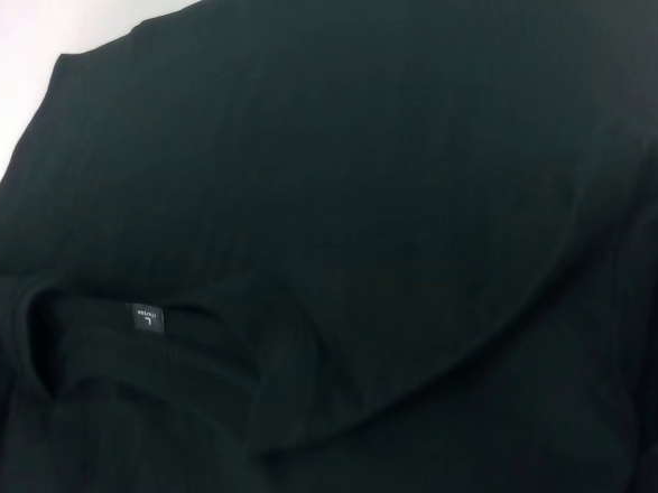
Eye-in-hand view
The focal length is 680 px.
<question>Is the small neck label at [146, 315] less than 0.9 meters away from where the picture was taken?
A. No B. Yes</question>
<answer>B</answer>
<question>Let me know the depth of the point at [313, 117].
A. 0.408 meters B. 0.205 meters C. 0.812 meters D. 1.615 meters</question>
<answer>A</answer>
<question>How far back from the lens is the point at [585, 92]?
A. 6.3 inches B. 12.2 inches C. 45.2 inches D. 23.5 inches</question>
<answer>B</answer>
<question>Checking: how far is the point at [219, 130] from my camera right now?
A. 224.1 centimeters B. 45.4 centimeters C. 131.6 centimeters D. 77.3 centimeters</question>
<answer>B</answer>
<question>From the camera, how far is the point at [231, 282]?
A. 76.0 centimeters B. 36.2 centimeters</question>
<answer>B</answer>
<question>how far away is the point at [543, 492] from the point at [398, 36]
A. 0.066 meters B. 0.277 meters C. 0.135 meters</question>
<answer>B</answer>
